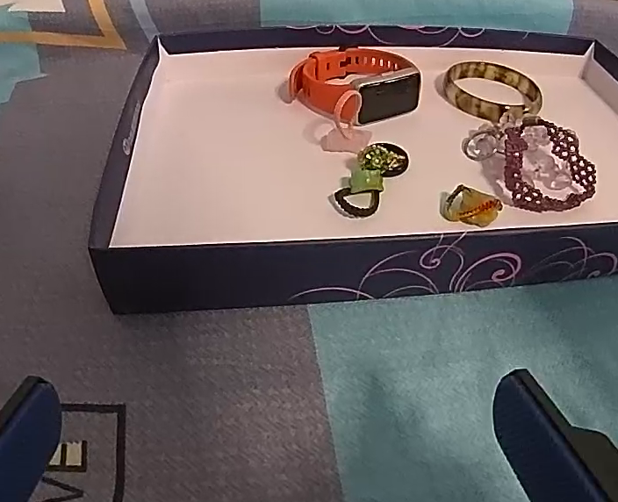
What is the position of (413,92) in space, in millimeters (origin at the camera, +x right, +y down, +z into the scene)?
(56, -84, 277)

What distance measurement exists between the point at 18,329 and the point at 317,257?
0.368 ft

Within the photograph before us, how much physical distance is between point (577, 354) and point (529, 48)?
0.231 meters

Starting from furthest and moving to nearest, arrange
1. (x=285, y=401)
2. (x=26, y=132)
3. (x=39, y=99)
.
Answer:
1. (x=39, y=99)
2. (x=26, y=132)
3. (x=285, y=401)

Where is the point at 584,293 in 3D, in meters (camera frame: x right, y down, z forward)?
(0.110, 0.018, 0.196)

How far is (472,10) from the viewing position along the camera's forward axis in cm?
36.6

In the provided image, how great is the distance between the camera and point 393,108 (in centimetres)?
27.6

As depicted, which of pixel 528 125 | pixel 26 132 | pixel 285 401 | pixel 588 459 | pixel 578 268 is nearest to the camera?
pixel 588 459

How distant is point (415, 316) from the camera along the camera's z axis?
0.189 metres

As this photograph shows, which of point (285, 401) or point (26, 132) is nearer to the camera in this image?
point (285, 401)

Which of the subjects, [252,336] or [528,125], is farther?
[528,125]

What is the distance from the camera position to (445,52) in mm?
318

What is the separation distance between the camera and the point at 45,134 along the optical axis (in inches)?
10.53

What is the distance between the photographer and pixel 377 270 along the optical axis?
18.1 cm

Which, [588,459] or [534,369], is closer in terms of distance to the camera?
[588,459]

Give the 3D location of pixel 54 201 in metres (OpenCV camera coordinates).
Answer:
(-0.117, -0.022, 0.229)

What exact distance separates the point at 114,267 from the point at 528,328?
14.6cm

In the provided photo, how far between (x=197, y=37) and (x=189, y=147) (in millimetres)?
86

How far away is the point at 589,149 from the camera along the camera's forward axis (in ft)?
0.890

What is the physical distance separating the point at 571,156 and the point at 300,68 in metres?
0.151

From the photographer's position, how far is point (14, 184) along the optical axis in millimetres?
236

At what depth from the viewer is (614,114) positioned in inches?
11.94

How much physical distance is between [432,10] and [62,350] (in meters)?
0.336
